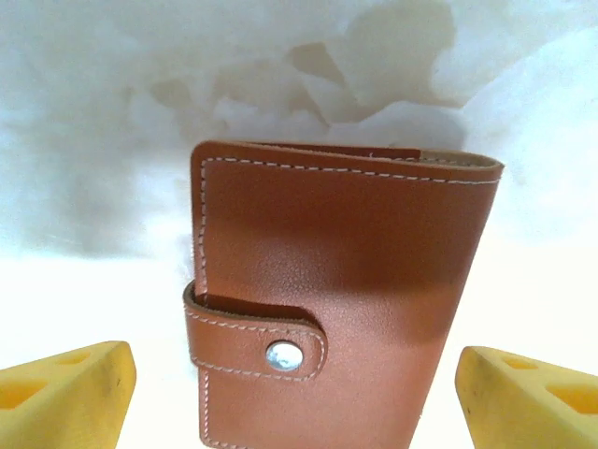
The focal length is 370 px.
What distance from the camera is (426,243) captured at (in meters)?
0.086

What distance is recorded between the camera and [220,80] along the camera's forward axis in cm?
9.2

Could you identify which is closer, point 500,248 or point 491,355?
point 491,355

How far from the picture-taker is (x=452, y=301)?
95 mm

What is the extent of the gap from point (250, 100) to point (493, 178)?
0.201 ft

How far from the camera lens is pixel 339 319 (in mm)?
96

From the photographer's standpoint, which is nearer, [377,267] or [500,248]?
[377,267]

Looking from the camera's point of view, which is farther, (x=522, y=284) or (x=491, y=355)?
(x=522, y=284)

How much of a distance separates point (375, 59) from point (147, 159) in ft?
0.215

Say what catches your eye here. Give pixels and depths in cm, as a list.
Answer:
- table (94, 112): 9.5 cm
- card holder (336, 282): 9.1 cm

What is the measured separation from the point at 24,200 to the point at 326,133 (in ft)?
0.294

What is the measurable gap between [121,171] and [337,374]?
0.273ft

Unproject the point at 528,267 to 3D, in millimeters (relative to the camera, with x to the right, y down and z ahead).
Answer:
(76, 13, 117)

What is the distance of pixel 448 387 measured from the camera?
142mm

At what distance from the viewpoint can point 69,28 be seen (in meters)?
0.087

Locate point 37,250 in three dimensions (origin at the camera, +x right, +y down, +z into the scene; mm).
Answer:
(-80, 7, 114)

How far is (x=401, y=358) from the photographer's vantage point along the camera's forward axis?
100 millimetres

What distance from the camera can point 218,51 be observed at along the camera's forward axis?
0.293 feet
